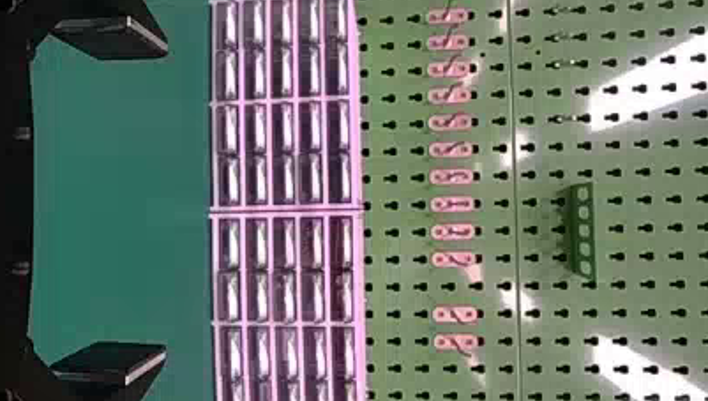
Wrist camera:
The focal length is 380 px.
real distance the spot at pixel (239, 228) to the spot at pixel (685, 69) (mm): 815
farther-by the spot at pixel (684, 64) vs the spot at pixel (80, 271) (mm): 344
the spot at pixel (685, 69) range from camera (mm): 671
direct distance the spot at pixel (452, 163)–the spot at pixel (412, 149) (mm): 78
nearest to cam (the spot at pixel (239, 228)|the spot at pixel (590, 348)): spot at pixel (239, 228)
